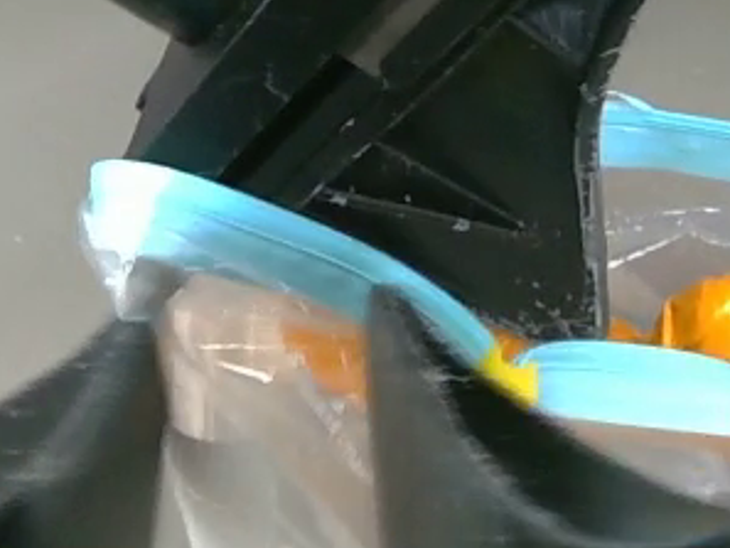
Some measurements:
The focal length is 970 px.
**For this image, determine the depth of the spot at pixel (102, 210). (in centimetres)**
12.6

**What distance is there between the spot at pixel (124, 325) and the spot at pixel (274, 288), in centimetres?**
2.1

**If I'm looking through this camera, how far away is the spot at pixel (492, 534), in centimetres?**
7.2

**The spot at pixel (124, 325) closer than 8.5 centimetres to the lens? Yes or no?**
no

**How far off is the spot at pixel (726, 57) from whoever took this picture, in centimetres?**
33.5

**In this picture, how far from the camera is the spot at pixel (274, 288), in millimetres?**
134

